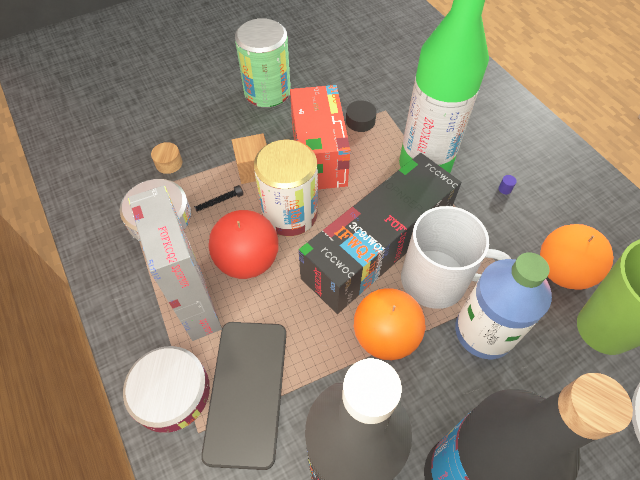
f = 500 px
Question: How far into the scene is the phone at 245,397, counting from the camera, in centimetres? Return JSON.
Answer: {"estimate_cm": 54.4}

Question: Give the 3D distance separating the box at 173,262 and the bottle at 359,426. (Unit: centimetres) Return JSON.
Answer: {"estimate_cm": 23.8}

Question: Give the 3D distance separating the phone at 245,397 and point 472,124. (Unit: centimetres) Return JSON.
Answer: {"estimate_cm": 51.8}

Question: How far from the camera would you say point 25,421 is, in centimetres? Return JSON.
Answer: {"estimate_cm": 80.0}

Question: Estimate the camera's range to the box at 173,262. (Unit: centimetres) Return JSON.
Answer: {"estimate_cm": 44.4}

